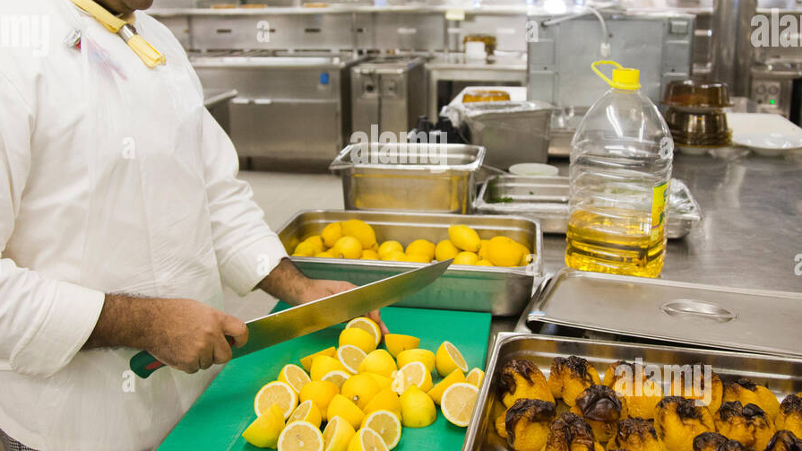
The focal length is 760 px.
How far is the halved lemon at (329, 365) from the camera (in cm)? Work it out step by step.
Endpoints: (309, 373), (340, 362)
True size: about 6.3 cm
Size in pixels = sqrt((340 - 309)^2 + (373 - 362)^2) = 33 px
Distance = focal length * true size / size in pixels = 760 * 6.3 / 33 = 145.1 cm
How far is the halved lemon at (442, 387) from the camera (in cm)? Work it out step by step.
Endpoints: (431, 399), (462, 371)
True size: about 7.2 cm
Size in pixels = sqrt((462 - 431)^2 + (399 - 371)^2) = 42 px
Distance = focal length * true size / size in pixels = 760 * 7.2 / 42 = 130.3 cm
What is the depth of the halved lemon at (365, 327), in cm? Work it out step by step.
Endpoints: (348, 321), (381, 339)
True size: about 7.8 cm
Size in pixels = sqrt((381 - 348)^2 + (339 - 321)^2) = 38 px
Distance = focal length * true size / size in pixels = 760 * 7.8 / 38 = 156.0 cm
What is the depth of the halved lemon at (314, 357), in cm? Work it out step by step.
Endpoints: (300, 363), (336, 349)
True size: about 7.7 cm
Size in pixels = sqrt((336 - 300)^2 + (363 - 349)^2) = 39 px
Distance = focal length * true size / size in pixels = 760 * 7.7 / 39 = 150.1 cm
